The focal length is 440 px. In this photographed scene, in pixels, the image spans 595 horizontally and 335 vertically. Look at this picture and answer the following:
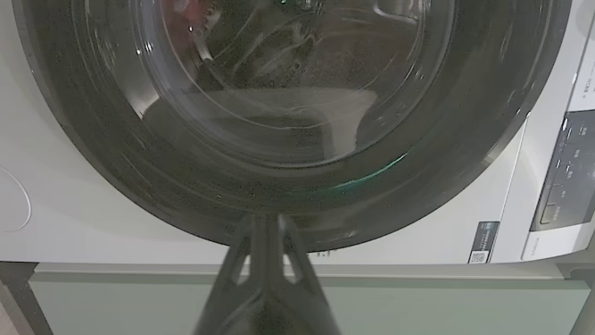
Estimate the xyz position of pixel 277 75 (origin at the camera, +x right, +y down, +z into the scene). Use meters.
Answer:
(-0.021, -0.097, 0.463)

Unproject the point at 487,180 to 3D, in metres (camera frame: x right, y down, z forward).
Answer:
(0.206, 0.015, 0.486)

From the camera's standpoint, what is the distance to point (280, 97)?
0.47 m

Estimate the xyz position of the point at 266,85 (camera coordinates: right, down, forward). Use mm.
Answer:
(-33, -87, 468)

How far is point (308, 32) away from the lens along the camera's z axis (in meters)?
0.44

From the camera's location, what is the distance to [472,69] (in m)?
0.42

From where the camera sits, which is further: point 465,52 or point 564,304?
point 564,304

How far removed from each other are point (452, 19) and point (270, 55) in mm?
177

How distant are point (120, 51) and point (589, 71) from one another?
0.45 m

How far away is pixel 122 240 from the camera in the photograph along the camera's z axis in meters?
0.55

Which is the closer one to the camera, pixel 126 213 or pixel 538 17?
pixel 538 17

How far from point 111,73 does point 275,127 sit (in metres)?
0.17

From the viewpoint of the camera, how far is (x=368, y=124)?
0.47m

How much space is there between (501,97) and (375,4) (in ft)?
0.48

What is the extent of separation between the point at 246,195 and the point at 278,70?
0.14 metres

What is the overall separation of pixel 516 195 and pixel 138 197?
418 millimetres

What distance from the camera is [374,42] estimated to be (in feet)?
1.43

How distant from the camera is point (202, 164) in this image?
0.47 meters

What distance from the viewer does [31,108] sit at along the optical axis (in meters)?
0.47

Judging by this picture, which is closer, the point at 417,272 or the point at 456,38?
the point at 456,38

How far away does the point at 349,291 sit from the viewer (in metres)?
0.58
